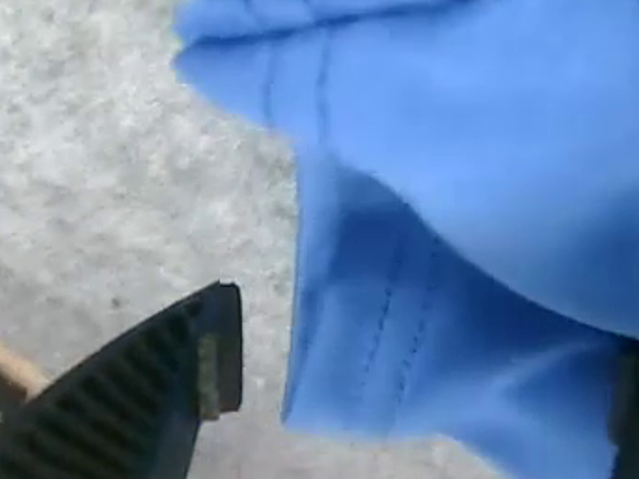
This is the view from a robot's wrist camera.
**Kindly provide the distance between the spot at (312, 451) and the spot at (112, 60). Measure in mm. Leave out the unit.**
98

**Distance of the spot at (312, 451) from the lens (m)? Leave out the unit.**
0.186

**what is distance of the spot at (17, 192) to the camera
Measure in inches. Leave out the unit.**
5.9

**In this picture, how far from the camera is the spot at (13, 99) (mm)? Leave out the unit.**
138

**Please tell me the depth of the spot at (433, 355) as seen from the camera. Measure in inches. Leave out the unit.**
4.8

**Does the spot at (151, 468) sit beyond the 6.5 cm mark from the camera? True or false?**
true

